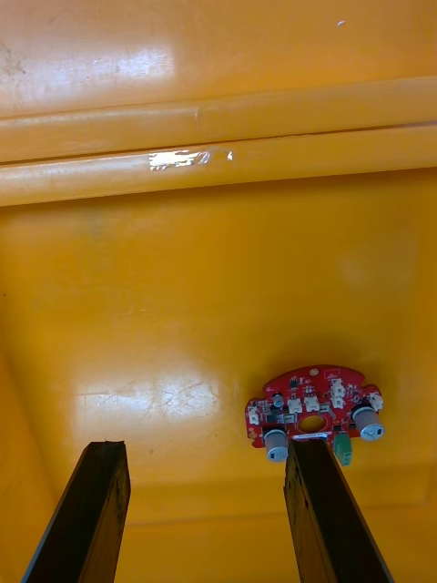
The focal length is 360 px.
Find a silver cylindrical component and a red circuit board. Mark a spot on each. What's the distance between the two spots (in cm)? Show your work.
Silver cylindrical component: at (277, 444), depth ≈ 23.7 cm
Red circuit board: at (336, 393), depth ≈ 22.6 cm
Offset across the image ≈ 5.1 cm
Depth offset = 23.7 − 22.6 = 1.1 cm
Straight-line distance = √(offset across the image² + depth offset²) = √(5.1² + 1.1²) = 5.2 cm
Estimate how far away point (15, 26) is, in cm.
17.1
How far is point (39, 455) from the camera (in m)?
0.264
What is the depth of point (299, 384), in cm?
23.0
